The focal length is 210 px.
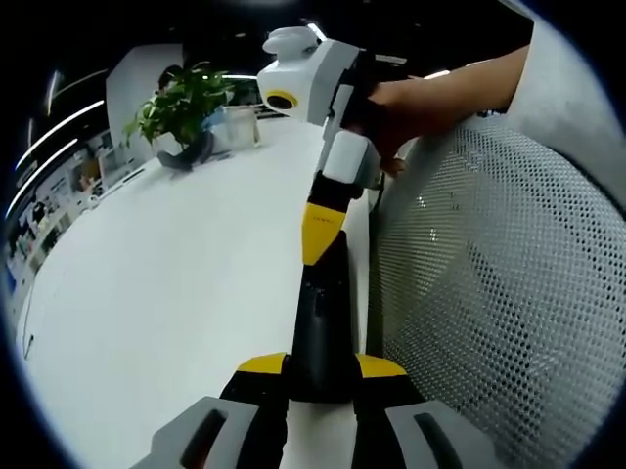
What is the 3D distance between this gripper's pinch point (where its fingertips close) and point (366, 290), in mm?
57

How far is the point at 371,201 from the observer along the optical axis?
0.27m

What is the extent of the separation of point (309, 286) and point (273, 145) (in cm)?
54.5

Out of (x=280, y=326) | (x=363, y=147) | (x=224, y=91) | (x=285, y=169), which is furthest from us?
(x=224, y=91)

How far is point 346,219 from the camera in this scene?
0.24 metres

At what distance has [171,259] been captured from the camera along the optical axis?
0.20 meters

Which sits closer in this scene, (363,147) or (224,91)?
(363,147)

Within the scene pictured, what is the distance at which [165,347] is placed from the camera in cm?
11.9

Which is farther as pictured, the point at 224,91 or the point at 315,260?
the point at 224,91

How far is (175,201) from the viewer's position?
30.7 cm

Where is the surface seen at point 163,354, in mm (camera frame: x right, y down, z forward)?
(-129, 84, 114)

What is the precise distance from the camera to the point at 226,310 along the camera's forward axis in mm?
151

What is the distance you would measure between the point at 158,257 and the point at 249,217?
0.435 feet

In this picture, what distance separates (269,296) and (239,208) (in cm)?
16.0

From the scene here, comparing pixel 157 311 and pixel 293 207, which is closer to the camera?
pixel 157 311

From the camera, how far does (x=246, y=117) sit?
1.518ft

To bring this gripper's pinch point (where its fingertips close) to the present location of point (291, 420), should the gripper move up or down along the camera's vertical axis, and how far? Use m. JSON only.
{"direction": "down", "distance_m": 0.050}

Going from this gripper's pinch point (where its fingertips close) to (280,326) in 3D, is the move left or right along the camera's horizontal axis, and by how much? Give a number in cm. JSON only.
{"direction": "left", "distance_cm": 2.9}

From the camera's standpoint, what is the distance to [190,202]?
0.969ft

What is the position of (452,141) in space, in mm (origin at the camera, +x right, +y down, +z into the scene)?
(112, -95, 136)

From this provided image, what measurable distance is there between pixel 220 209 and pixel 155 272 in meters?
0.13

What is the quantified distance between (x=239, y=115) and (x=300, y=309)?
1.854ft

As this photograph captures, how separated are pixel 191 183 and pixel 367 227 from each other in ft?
1.26

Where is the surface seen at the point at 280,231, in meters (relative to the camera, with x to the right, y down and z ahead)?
(-0.048, -0.021, 0.227)

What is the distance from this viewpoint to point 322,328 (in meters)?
0.11

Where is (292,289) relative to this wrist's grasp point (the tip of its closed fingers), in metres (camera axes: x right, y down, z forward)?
(-0.023, -0.018, 0.043)

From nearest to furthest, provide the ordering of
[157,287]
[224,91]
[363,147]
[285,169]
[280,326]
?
1. [363,147]
2. [280,326]
3. [157,287]
4. [285,169]
5. [224,91]
